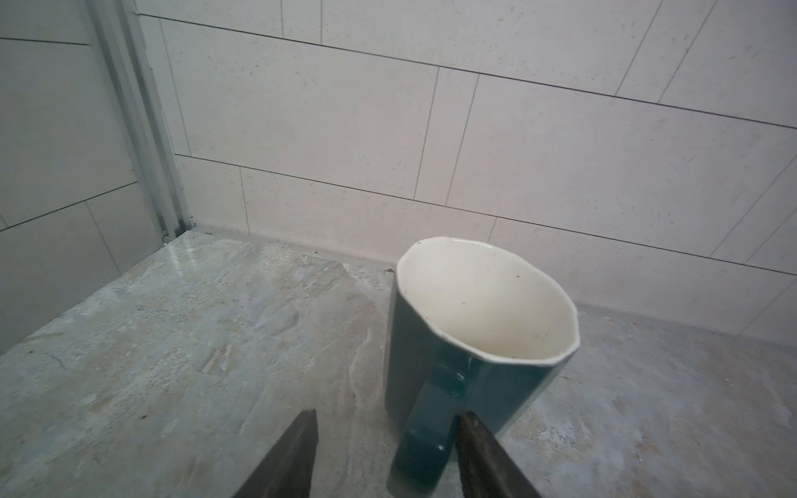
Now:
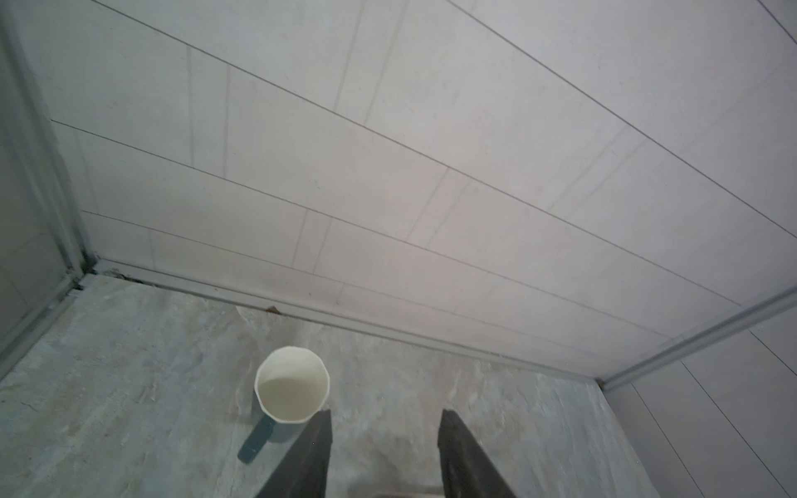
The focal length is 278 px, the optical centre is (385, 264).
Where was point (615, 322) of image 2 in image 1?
out of view
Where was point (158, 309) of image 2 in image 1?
[246, 259]
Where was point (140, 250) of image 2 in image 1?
[234, 206]
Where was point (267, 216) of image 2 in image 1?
[378, 108]
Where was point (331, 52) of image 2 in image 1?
out of view
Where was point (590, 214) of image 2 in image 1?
out of view
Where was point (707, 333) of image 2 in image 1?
out of view
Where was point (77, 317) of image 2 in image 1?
[152, 265]
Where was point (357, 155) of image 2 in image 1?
out of view
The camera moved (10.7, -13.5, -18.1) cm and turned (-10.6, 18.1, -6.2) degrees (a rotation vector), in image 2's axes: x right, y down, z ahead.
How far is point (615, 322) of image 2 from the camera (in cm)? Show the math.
Match in image 1: out of view, so can't triangulate
Estimated depth: about 62.8 cm
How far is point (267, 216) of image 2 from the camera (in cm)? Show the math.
Match in image 1: (378, 108)
Lens distortion: small, but non-square pixels can throw off triangulation
Estimated depth: about 42.2 cm
